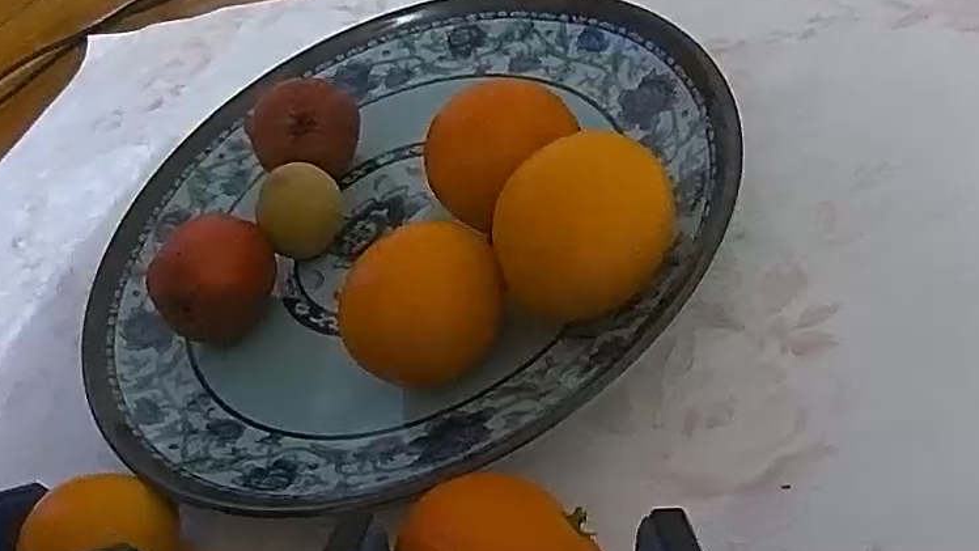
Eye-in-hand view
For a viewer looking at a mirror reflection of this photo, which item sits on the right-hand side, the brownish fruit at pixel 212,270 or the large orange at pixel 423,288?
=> the brownish fruit
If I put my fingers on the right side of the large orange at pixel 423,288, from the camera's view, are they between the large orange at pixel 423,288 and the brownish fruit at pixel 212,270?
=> no
